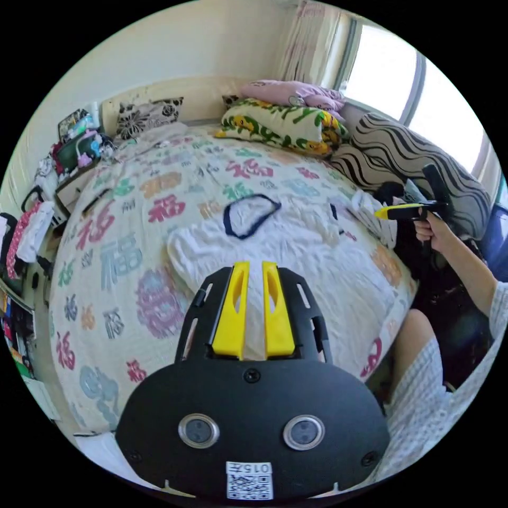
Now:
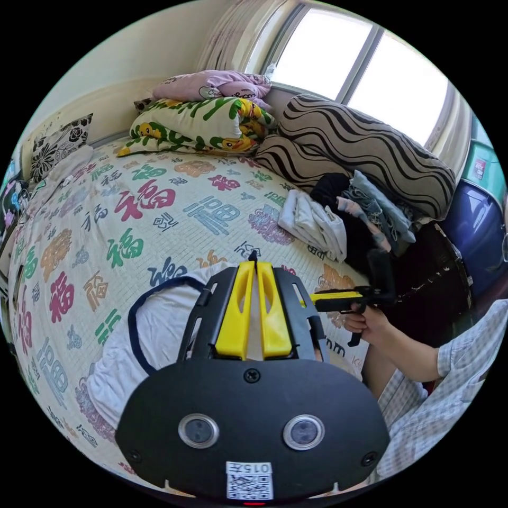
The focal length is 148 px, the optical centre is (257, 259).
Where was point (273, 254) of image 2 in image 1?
[343, 225]
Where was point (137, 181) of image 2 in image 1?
[240, 156]
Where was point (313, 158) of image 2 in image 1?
[378, 168]
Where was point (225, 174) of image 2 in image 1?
[308, 168]
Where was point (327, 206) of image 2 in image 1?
[384, 202]
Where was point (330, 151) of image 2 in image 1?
[392, 165]
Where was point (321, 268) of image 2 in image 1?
[375, 245]
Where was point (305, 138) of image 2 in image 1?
[373, 151]
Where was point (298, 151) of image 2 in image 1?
[366, 161]
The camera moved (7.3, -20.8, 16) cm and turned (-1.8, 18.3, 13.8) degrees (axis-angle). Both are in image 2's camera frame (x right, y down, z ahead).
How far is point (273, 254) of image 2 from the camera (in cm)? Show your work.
In image 1: (343, 225)
Lens distortion: too large to triangulate
Depth by eye ≈ 46.1 cm
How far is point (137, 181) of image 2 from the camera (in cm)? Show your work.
In image 1: (240, 156)
Lens distortion: too large to triangulate
Depth by eye ≈ 48.7 cm
